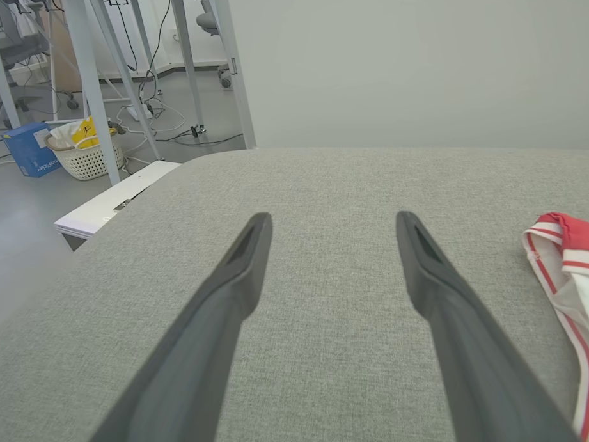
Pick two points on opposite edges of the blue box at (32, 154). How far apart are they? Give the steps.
Actual size ≈ 22.9 cm
Edge pixels: (23, 125), (40, 176)
Size in pixels = √((40 - 23)² + (176 - 125)²) = 54 px
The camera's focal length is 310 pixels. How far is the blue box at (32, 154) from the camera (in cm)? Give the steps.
Distance from the camera = focal length · actual size / size in pixels = 310 · 22.9 / 54 = 131.5 cm
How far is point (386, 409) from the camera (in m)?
0.182
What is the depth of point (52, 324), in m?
0.248
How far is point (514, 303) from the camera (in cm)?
22.6
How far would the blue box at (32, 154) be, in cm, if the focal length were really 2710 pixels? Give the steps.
Distance from the camera = focal length · actual size / size in pixels = 2710 · 22.9 / 54 = 1149.2 cm
